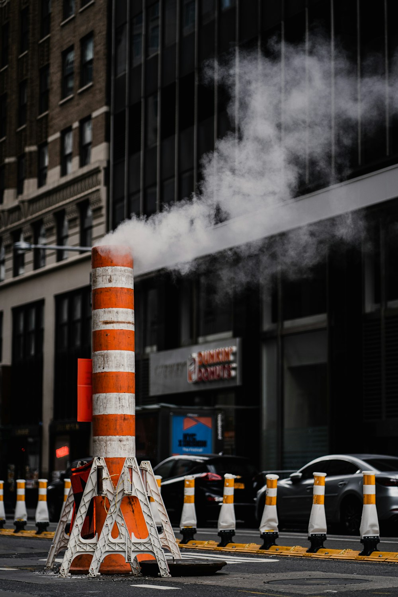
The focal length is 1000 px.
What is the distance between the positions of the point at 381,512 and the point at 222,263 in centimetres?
1231

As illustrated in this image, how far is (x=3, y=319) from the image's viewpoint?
145 feet

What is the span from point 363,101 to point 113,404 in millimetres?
14491

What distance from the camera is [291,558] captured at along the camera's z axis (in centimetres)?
1210

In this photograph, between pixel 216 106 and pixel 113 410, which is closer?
pixel 113 410

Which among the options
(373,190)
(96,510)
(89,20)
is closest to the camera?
(96,510)

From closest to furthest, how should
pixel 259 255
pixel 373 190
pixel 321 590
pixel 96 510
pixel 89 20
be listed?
pixel 321 590 → pixel 96 510 → pixel 373 190 → pixel 259 255 → pixel 89 20

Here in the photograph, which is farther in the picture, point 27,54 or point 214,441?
point 27,54

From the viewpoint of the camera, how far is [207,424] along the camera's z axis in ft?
88.4

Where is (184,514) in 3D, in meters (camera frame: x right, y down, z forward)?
(-0.22, 3.18, 14.76)

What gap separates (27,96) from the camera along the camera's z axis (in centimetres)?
4328

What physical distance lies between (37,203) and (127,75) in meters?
8.82

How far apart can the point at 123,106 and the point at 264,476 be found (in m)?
18.8

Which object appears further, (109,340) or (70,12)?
(70,12)

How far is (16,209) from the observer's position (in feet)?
142

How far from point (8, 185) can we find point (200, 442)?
21.1m

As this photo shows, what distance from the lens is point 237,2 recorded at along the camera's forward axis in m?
28.7

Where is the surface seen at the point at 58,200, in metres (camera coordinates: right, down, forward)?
(-5.59, -3.90, 39.88)

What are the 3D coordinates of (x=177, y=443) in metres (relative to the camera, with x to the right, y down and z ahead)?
(-0.56, 3.78, 26.17)

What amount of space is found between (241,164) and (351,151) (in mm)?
4407

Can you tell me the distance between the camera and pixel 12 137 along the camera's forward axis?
44.4 metres

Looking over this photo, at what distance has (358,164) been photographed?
2341 cm

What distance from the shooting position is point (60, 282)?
39406 millimetres
